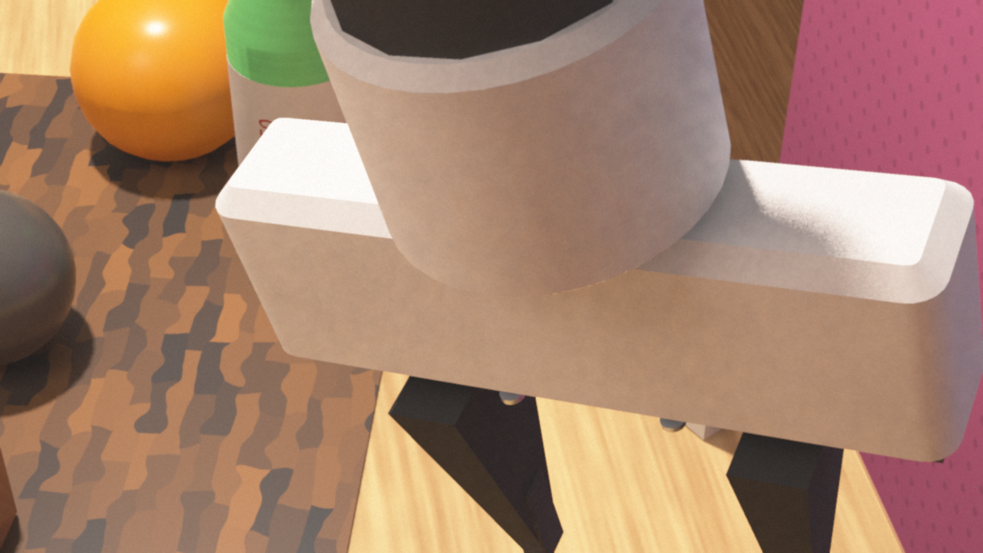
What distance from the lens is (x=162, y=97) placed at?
0.689 m

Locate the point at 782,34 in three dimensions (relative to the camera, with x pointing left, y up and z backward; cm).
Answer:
(-37.1, 30.9, -213.4)

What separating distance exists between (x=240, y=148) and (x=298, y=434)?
120 millimetres

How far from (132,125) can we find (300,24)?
12.2 cm

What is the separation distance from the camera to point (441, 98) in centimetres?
24.7

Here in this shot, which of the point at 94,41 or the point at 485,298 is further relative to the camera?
the point at 94,41

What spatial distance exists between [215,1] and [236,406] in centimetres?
18.7

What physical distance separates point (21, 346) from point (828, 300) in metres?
0.413

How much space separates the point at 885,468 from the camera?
102.6cm

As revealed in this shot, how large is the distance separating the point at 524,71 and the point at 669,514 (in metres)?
0.367

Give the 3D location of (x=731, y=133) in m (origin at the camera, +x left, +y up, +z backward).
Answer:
(-0.282, 0.168, -1.969)

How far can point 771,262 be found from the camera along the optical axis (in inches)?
10.73

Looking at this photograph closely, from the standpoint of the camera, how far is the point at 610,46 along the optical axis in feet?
0.806

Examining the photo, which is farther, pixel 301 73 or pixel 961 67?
pixel 961 67

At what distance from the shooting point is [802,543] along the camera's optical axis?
0.326 metres

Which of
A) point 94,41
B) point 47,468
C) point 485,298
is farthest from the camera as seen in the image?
point 94,41

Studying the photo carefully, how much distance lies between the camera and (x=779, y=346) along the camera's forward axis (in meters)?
0.282

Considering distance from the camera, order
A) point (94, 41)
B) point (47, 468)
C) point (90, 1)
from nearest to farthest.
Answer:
point (47, 468) → point (94, 41) → point (90, 1)

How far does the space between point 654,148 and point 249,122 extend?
399 mm

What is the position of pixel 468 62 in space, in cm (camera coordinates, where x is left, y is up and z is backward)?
(0.3, 3.1, -24.5)

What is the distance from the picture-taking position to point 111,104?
69.5 centimetres

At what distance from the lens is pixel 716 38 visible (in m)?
2.125

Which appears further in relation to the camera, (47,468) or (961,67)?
(961,67)
